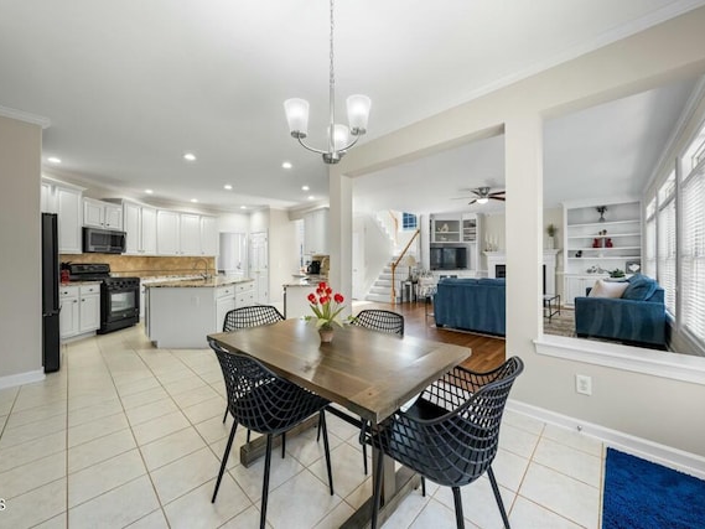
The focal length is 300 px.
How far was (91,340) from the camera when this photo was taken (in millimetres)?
4619

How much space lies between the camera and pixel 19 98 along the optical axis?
107 inches

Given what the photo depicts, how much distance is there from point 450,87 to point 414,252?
7182mm

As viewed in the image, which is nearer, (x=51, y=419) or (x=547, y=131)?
(x=51, y=419)

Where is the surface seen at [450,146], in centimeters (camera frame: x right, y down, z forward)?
(92, -110, 280)

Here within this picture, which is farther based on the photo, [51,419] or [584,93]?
[51,419]

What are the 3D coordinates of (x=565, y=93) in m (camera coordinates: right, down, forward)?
(1.46, -1.17, 2.03)

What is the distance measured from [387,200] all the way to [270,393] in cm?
603

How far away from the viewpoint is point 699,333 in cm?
253

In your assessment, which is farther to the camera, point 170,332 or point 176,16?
point 170,332

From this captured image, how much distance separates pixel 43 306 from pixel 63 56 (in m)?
2.45

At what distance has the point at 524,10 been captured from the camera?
1687mm

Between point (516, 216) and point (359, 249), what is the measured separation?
24.1ft

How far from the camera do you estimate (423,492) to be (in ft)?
5.18

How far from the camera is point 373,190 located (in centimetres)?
604

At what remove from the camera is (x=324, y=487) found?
1.64 meters

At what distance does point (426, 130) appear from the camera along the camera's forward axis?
2818 millimetres

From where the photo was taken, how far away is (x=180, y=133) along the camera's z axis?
134 inches

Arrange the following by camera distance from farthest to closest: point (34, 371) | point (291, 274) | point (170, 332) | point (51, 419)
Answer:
point (291, 274)
point (170, 332)
point (34, 371)
point (51, 419)

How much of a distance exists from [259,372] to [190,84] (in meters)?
2.36

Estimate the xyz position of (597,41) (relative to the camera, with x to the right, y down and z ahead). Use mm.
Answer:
(1554, -1411, 1876)

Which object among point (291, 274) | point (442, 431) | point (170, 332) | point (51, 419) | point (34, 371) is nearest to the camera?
point (442, 431)

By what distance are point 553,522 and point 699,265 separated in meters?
2.82
